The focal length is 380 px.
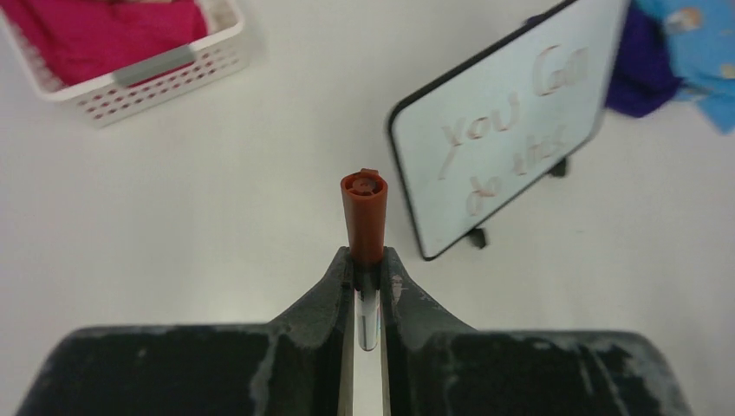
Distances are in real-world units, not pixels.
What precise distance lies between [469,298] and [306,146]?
0.884 feet

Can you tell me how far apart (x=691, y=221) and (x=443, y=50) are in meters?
0.422

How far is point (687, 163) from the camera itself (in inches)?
21.38

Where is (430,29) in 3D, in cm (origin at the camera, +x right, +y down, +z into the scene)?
(8.2, -25.7, 53.4)

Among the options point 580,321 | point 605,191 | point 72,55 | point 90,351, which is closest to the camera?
point 90,351

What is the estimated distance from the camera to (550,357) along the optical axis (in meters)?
0.032

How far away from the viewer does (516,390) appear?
3.1 centimetres

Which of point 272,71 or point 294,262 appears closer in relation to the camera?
point 294,262

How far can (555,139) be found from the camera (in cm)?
43.8

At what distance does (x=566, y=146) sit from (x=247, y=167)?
15.37 inches

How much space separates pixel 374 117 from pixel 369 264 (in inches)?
14.98

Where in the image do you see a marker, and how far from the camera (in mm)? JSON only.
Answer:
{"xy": [364, 217], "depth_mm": 111}

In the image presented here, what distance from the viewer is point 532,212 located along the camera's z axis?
48.5cm

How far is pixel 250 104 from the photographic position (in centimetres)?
46.5

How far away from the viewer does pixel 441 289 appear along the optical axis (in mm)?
442

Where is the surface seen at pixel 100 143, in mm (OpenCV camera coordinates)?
(-313, -75, 425)

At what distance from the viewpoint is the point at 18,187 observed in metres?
0.401

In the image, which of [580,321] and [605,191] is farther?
[605,191]
